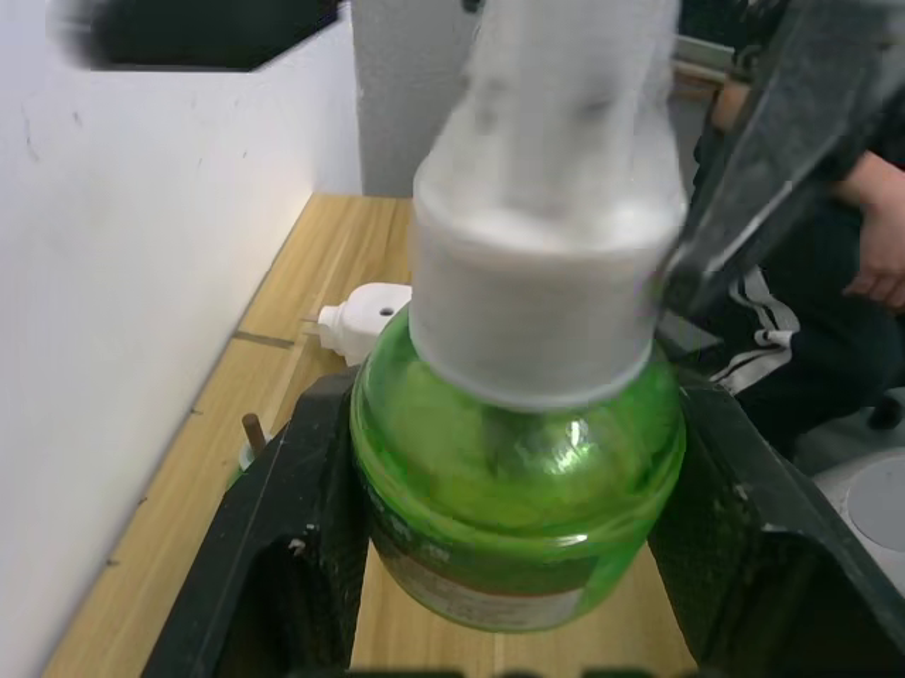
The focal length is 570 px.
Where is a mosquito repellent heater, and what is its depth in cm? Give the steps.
Location: (371, 315)
Edge pixels: (331, 349), (381, 283)
Span in the image = √((381 − 331)² + (349 − 283)²) = 83 px
Real span ≈ 5.7 cm
Depth = focal length × real span ÷ span in the image = 570 × 5.7 ÷ 83 = 39.1 cm
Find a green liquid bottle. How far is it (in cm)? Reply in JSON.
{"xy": [516, 482], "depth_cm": 5.8}
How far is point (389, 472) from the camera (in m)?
0.06
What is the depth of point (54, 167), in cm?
22.9
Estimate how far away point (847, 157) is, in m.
0.06
